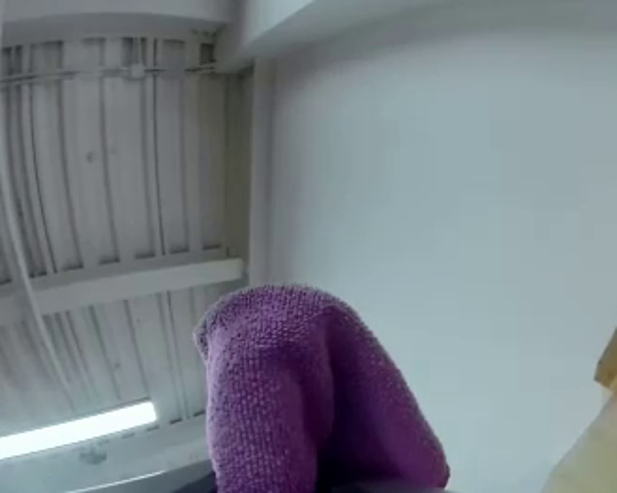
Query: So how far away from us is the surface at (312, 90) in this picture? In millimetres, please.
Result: It's 1294 millimetres away.
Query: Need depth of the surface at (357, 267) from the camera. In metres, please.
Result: Depth: 1.19 metres.
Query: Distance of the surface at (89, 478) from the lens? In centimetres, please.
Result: I'd estimate 141 centimetres.
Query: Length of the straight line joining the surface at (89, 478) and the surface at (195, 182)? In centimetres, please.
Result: About 256 centimetres, straight-line.
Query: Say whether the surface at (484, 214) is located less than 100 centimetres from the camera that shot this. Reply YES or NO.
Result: YES
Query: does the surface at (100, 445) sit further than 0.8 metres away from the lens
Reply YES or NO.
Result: YES
